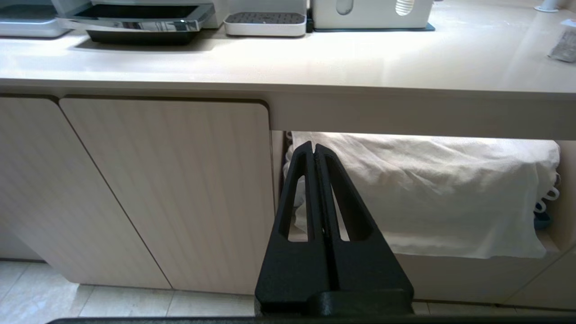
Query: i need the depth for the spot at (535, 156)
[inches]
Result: about 30.9 inches
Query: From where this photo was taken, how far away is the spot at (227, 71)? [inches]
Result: about 21.5 inches
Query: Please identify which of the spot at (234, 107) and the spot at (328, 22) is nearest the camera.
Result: the spot at (234, 107)
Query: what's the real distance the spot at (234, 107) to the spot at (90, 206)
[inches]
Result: about 21.6 inches
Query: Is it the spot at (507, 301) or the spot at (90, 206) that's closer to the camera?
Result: the spot at (90, 206)
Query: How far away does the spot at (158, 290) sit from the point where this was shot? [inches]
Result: about 45.7 inches
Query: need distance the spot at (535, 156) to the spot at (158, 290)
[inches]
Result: about 53.1 inches
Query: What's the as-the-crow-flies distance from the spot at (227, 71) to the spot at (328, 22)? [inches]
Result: about 12.1 inches
